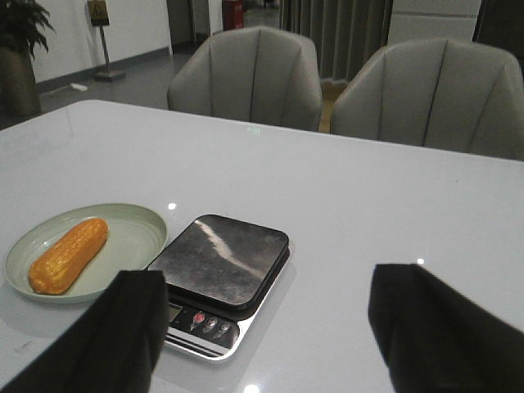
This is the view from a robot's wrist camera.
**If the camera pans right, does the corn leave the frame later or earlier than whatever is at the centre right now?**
earlier

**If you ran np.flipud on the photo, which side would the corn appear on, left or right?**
left

